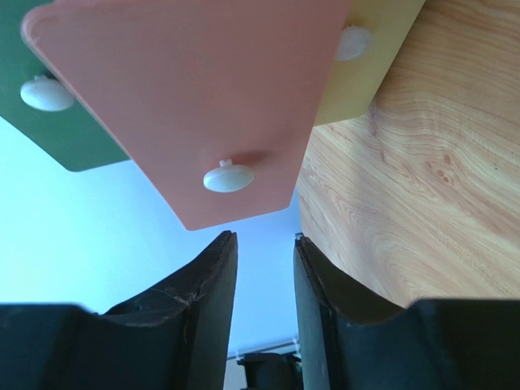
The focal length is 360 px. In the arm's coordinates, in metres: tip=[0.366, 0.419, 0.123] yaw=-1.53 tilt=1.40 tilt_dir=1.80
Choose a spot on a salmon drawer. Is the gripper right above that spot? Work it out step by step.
Salmon drawer: pixel (187, 93)
Where the gripper would land: (497, 201)
Error right in the image: about -0.058 m
Error up in the image: about 0.030 m
Image right, in the arm's axes = (cos(yaw), sin(yaw)) = (cos(-1.53), sin(-1.53)) = (0.041, -0.999)
Image up, in the arm's axes = (-sin(yaw), cos(yaw)) = (0.999, 0.041)
Move = error right * image right + error up * image up = -0.058 * (0.041, -0.999) + 0.030 * (0.999, 0.041) = (0.028, 0.059) m
Goal = tip + move = (0.366, 0.419) + (0.028, 0.059) = (0.394, 0.478) m
Distance to move = sqrt(0.028^2 + 0.059^2) = 0.065 m
Lined up (within 0.02 m)? 0.065 >= 0.02, so no
